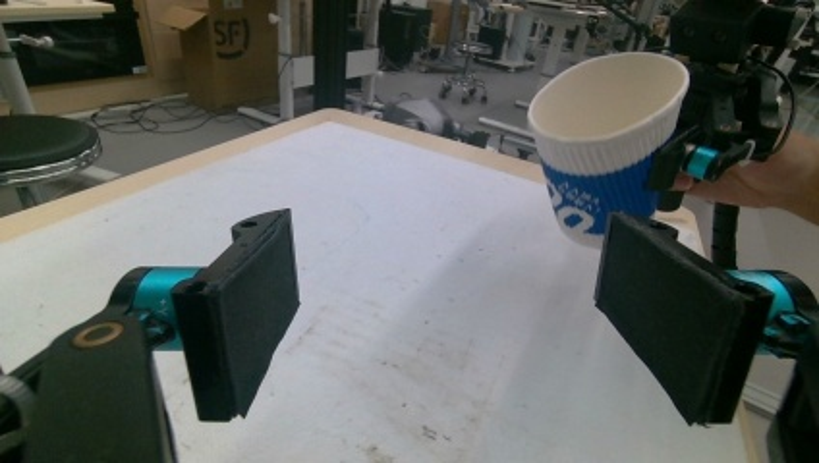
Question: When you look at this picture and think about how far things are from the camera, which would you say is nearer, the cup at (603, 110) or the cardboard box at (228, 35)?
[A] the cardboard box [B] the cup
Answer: B

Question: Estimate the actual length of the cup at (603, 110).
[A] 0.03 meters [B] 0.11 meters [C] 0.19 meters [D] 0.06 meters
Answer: B

